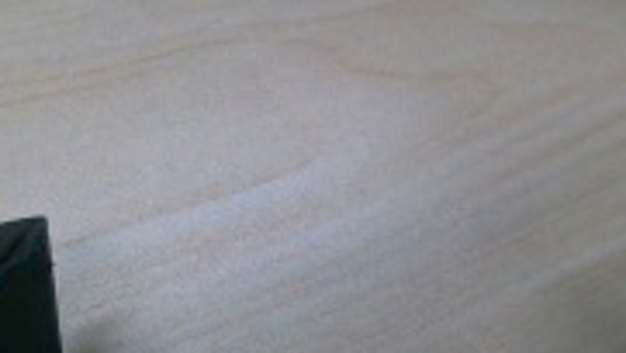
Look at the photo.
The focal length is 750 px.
- range the point at x=77, y=271 to the point at x=468, y=313 (millimetres): 56
- camera-to-point at x=39, y=32 distance (millimetres): 129
- the point at x=77, y=271 range from camera (millimetres): 106
- true distance the point at x=257, y=313 to the point at x=39, y=32 (millimetres): 64
- distant one of the point at x=98, y=1, the point at x=257, y=313: point at x=98, y=1
- depth at the point at x=112, y=154 (millimetres): 117
- the point at x=98, y=1 distance from the point at x=112, y=154 (millimetres): 32
